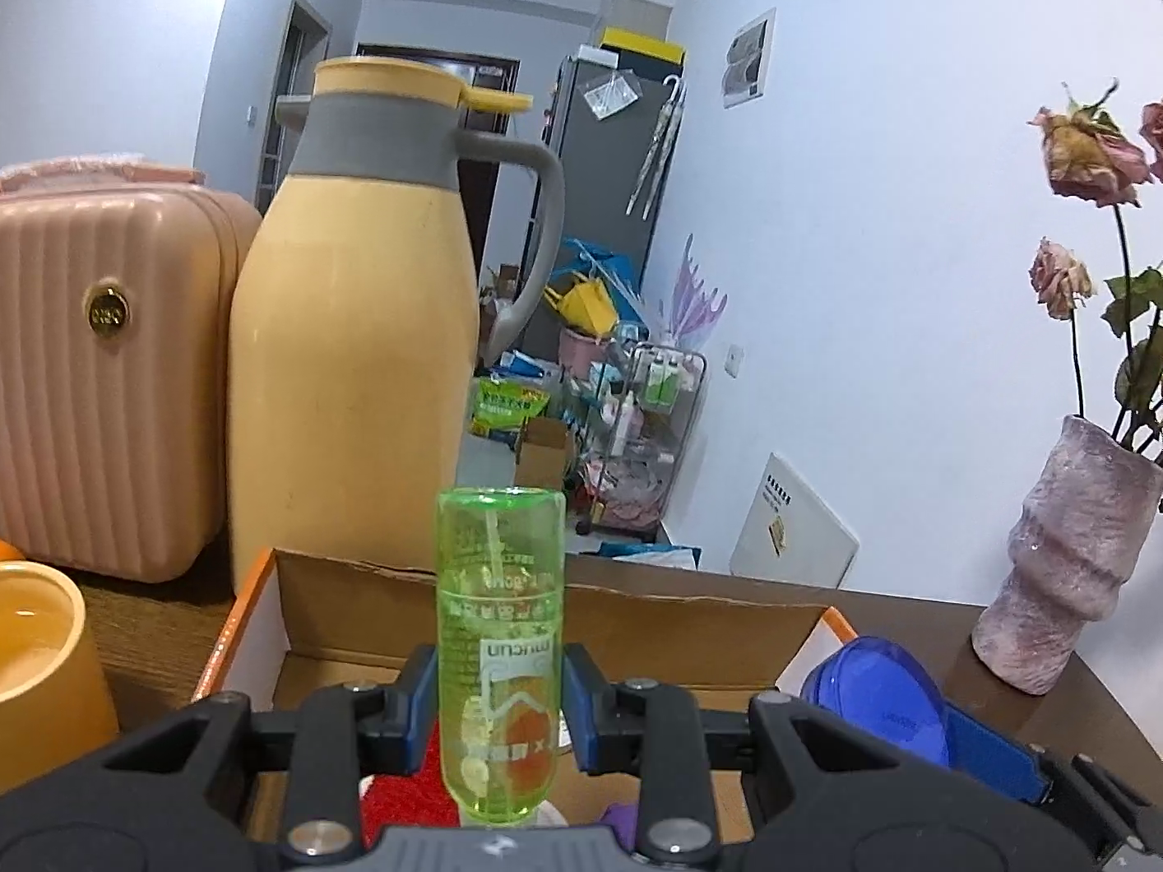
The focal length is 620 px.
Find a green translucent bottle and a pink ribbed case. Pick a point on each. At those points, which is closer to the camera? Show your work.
Green translucent bottle: pixel (499, 618), depth ≈ 13.4 cm
Pink ribbed case: pixel (29, 371), depth ≈ 25.8 cm
Compare the depths: 13.4 < 25.8
Closer to the camera: green translucent bottle
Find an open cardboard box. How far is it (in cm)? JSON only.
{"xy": [670, 618], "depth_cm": 33.1}
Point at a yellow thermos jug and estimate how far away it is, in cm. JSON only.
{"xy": [358, 330], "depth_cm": 27.5}
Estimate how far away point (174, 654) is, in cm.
30.5
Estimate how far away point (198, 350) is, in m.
0.281
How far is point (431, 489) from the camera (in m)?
0.346
